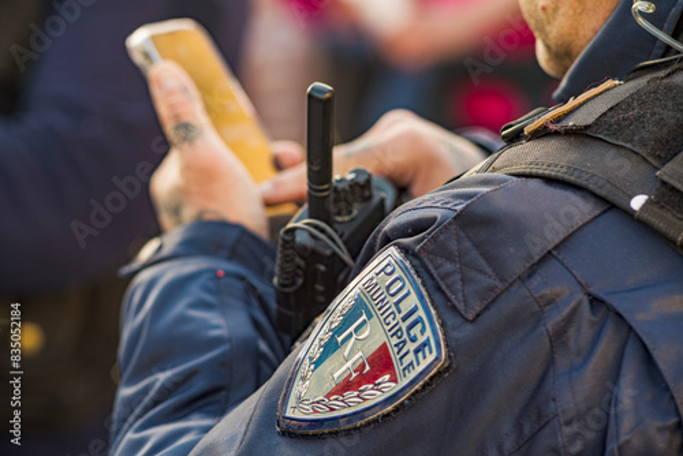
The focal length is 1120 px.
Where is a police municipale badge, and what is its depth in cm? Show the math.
Location: (365, 351)
Opposite edges: (301, 433), (420, 283)
Size in the image = √((420 - 301)² + (433 - 283)²) = 191 px
True size ≈ 8.4 cm
Depth = focal length × true size / size in the image = 1120 × 8.4 / 191 = 49.3 cm
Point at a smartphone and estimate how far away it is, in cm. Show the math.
Location: (211, 90)
Opposite edges: (156, 22), (297, 208)
Size in the image = √((297 - 156)² + (208 - 22)²) = 233 px
True size ≈ 16.2 cm
Depth = focal length × true size / size in the image = 1120 × 16.2 / 233 = 77.9 cm
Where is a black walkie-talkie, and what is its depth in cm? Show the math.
Location: (325, 224)
Opposite edges: (295, 336), (333, 90)
Size in the image = √((333 - 295)² + (336 - 90)²) = 249 px
True size ≈ 13.7 cm
Depth = focal length × true size / size in the image = 1120 × 13.7 / 249 = 61.6 cm
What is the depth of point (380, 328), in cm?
49.1
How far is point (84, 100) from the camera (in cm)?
84.4
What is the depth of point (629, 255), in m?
0.48
